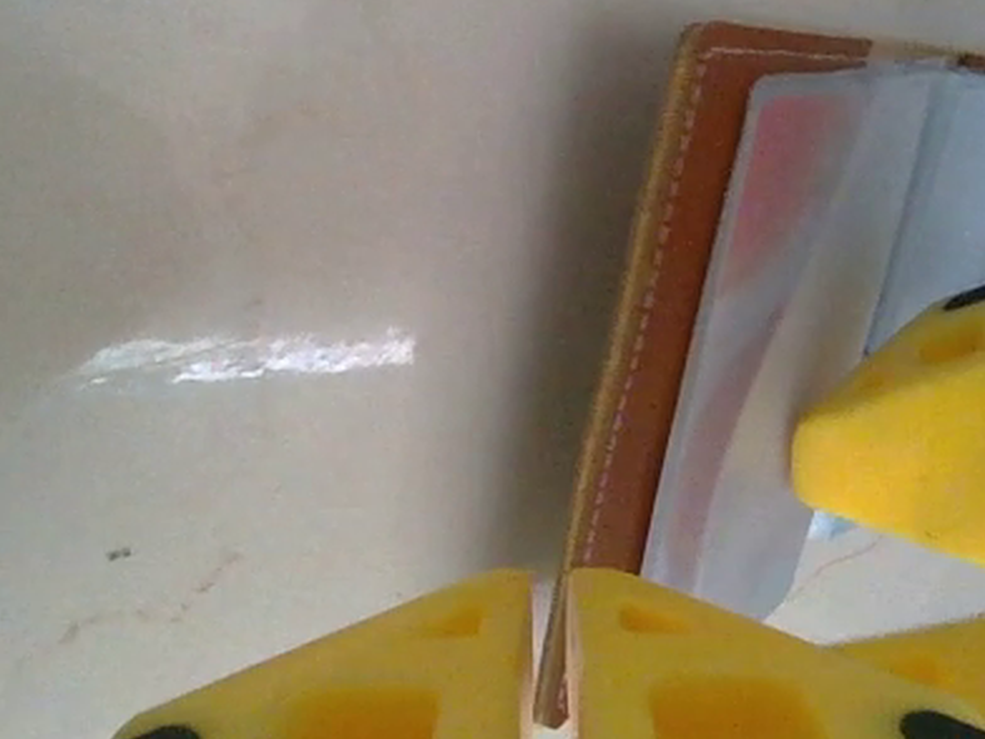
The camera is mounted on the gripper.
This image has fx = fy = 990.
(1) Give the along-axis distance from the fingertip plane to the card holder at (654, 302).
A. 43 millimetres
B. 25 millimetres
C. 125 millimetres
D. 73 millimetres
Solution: A.
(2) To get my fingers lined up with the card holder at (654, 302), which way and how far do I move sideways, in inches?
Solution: 0.5 inches to the right
